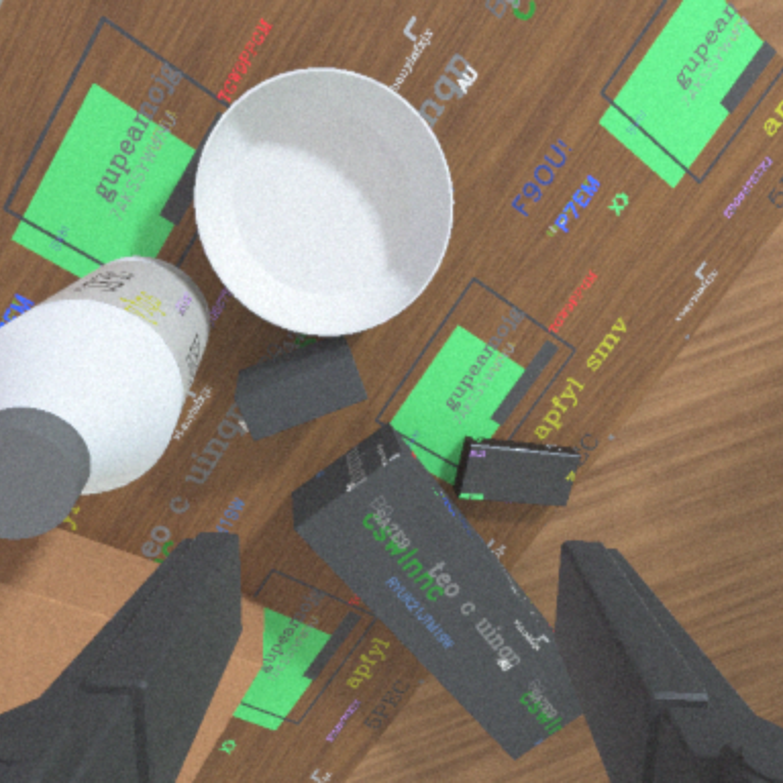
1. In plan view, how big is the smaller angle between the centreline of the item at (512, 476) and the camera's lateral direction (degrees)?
11°.
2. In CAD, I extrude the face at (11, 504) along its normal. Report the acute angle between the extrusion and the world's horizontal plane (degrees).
90°.
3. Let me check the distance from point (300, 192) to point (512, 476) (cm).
19 centimetres.
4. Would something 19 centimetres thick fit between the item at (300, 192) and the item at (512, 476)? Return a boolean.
False
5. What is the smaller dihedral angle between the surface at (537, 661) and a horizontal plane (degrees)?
0°.
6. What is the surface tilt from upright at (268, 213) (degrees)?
90°.
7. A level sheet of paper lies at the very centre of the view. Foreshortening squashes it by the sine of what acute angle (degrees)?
68°.
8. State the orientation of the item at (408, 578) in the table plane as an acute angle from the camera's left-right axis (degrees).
55°.
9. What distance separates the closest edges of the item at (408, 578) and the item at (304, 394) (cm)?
3 centimetres.
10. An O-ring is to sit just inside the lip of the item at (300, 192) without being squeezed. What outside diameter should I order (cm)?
11 centimetres.
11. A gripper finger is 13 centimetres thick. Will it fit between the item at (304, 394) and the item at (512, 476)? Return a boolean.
False
